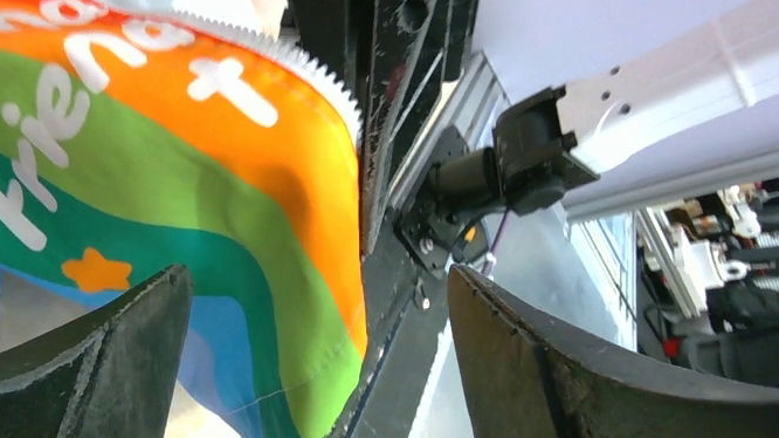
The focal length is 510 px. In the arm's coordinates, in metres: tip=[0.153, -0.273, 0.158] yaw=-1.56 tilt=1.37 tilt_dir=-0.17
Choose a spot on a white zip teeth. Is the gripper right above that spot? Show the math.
White zip teeth: at (280, 50)
Going straight down, the gripper lands at: (316, 278)
Gap right in the image ≈ -0.028 m
Gap up in the image ≈ 0.060 m
Image right, in the arm's axes = (cos(yaw), sin(yaw)) = (cos(-1.56), sin(-1.56)) = (0.011, -1.000)
Image up, in the arm's axes = (-sin(yaw), cos(yaw)) = (1.000, 0.011)
Move = gap right × image right + gap up × image up = -0.028 × (0.011, -1.000) + 0.060 × (1.000, 0.011) = (0.060, 0.029) m
Target = tip + move = (0.153, -0.273) + (0.060, 0.029) = (0.213, -0.244) m
Distance to move = √(0.060² + 0.029²) = 0.067 m
Lined up (within 0.02 m)? 0.067 ≥ 0.02, so no
